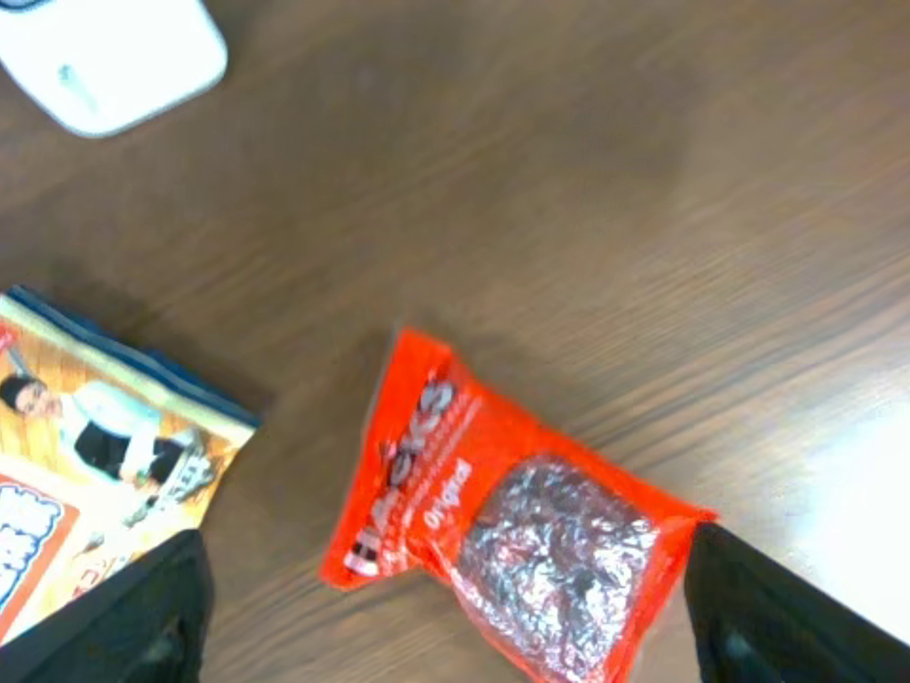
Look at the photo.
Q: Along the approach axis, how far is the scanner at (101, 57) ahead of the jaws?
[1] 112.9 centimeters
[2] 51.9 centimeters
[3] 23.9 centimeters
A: [3] 23.9 centimeters
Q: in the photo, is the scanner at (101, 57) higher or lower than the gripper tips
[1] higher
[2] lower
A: [1] higher
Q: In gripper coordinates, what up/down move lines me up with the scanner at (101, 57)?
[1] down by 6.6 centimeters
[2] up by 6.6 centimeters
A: [2] up by 6.6 centimeters
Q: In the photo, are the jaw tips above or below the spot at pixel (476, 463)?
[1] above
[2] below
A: [2] below
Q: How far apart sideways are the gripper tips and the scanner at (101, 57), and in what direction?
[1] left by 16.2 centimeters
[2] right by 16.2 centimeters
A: [1] left by 16.2 centimeters
